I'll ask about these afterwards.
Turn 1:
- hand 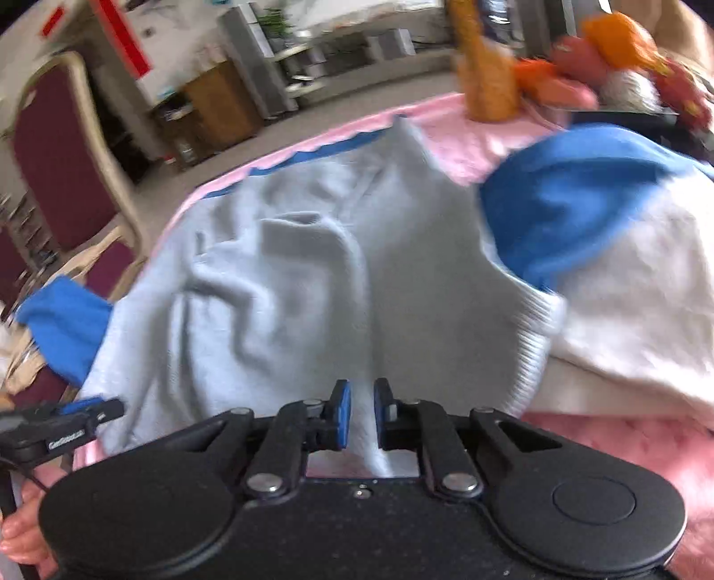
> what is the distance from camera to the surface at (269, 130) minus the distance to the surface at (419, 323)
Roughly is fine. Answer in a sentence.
How much farther the surface at (269, 130) is than the surface at (419, 323) from the camera: 5 feet.
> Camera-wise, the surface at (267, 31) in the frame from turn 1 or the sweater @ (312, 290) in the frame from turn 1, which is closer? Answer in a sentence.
Of the surface at (267, 31) in the frame from turn 1 and the sweater @ (312, 290) in the frame from turn 1, the shallower in depth is the sweater @ (312, 290) in the frame from turn 1.
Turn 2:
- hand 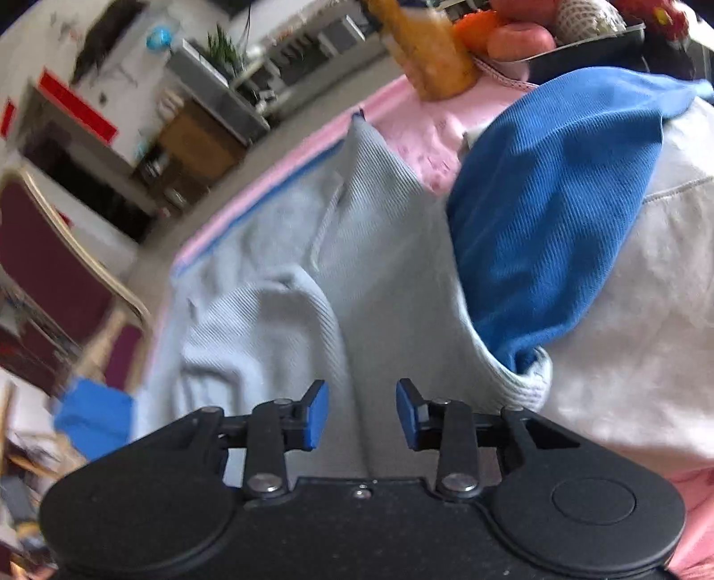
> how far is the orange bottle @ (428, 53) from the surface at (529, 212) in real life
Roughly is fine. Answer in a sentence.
The surface at (529, 212) and the orange bottle @ (428, 53) are 1 foot apart.
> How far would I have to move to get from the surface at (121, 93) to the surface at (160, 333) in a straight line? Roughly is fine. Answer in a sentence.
Measured point to point, the surface at (121, 93) and the surface at (160, 333) are 8 feet apart.
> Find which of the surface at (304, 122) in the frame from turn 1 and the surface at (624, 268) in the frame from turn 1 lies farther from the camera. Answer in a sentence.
Of the pair the surface at (304, 122) in the frame from turn 1 and the surface at (624, 268) in the frame from turn 1, the one farther out is the surface at (304, 122) in the frame from turn 1.
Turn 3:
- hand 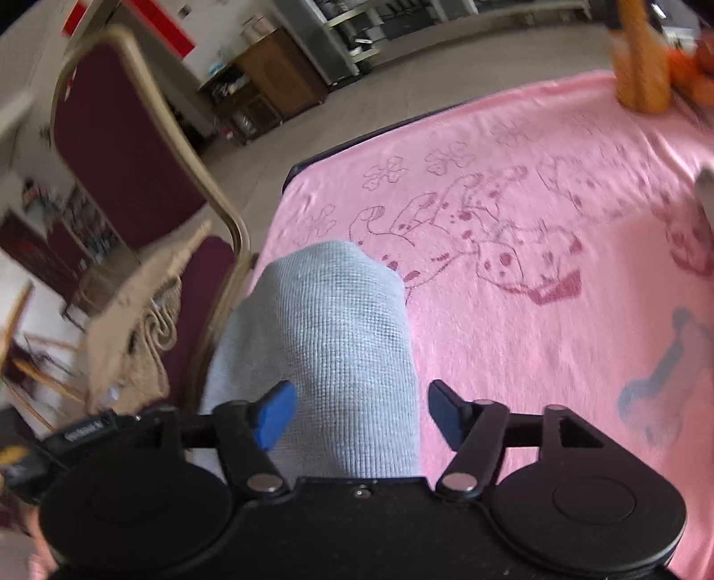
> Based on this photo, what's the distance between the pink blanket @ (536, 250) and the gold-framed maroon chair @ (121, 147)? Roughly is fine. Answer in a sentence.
The distance from the pink blanket @ (536, 250) to the gold-framed maroon chair @ (121, 147) is 2 feet.
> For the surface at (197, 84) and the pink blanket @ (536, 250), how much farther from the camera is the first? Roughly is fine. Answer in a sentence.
From the camera, the surface at (197, 84) is more distant than the pink blanket @ (536, 250) by 6 feet.
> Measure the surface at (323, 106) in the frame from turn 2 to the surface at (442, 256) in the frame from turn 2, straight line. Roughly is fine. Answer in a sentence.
distance from the surface at (323, 106) in the frame from turn 2 to the surface at (442, 256) in the frame from turn 2 is roughly 6 feet
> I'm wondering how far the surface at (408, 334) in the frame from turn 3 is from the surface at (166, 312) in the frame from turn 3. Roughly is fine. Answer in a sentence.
Measured point to point, the surface at (166, 312) in the frame from turn 3 and the surface at (408, 334) in the frame from turn 3 are 1 foot apart.
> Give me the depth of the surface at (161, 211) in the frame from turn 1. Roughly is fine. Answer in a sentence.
The surface at (161, 211) in the frame from turn 1 lies at roughly 5 feet from the camera.
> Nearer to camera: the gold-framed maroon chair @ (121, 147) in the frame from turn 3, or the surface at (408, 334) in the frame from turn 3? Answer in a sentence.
For the gold-framed maroon chair @ (121, 147) in the frame from turn 3 versus the surface at (408, 334) in the frame from turn 3, closer to the camera is the surface at (408, 334) in the frame from turn 3.
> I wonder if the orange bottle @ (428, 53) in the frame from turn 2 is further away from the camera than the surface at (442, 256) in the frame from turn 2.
yep
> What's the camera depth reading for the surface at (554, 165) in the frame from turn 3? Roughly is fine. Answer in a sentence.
From where the picture was taken, the surface at (554, 165) in the frame from turn 3 is about 1 foot away.
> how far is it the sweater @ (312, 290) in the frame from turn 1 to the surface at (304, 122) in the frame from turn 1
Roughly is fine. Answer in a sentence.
The actual distance between the sweater @ (312, 290) in the frame from turn 1 and the surface at (304, 122) in the frame from turn 1 is close to 6 feet.
